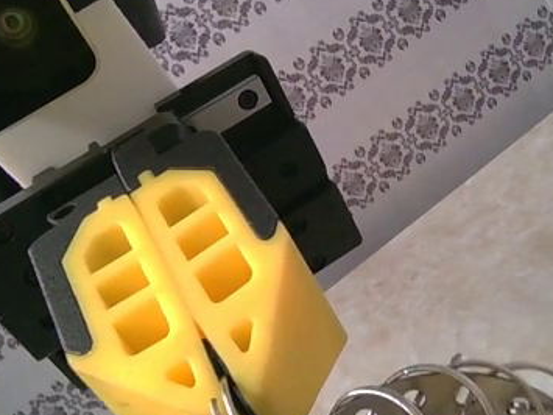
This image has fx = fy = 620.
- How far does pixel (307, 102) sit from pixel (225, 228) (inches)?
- 24.7 inches.
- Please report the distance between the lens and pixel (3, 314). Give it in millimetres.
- 167 millimetres.
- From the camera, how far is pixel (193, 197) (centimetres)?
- 14.4 centimetres.
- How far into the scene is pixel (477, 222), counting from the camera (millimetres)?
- 645 millimetres.
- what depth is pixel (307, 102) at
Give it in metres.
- 0.749 metres.
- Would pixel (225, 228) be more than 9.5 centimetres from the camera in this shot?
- Yep.
